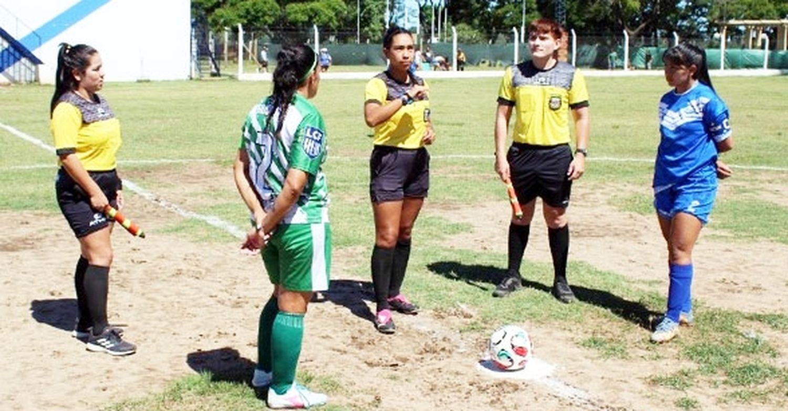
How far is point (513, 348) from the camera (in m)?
6.156
